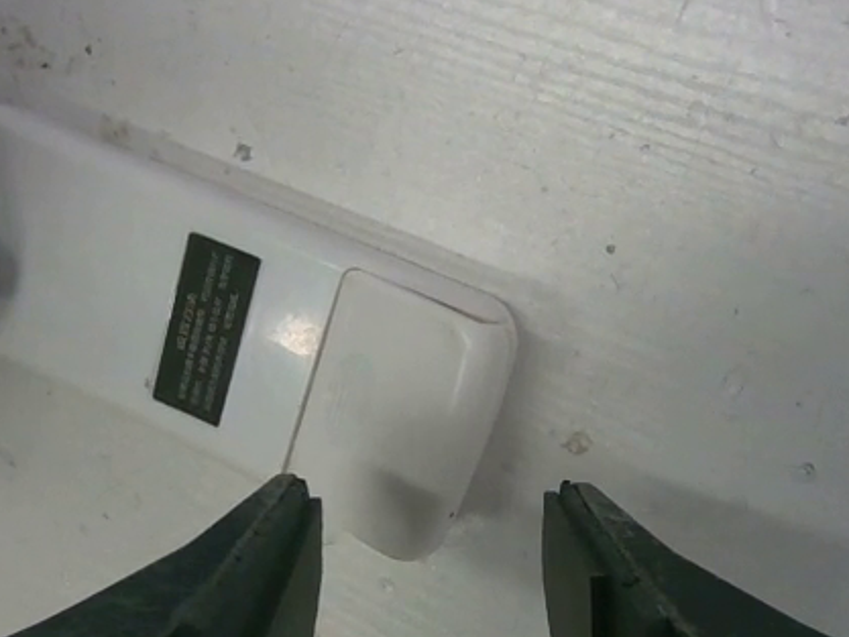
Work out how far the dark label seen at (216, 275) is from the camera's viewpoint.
17.9 centimetres.
